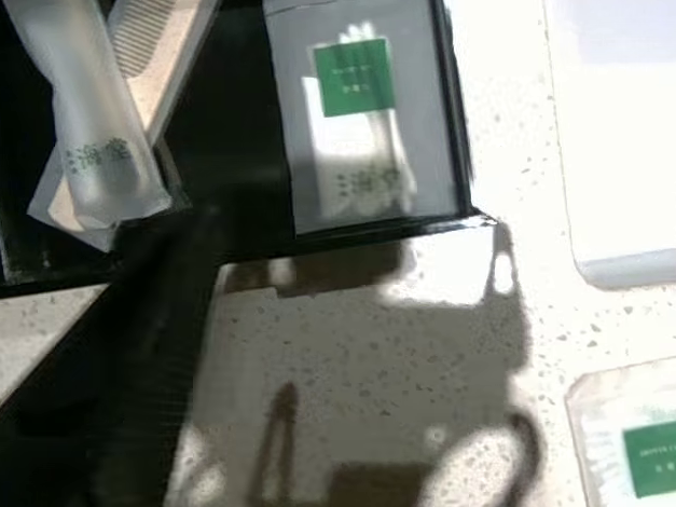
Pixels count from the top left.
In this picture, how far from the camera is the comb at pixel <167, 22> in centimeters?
29.5 cm
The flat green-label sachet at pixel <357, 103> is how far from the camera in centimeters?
28.3 cm
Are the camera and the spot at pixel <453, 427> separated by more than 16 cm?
yep
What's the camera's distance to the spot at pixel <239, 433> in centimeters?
31.0 cm
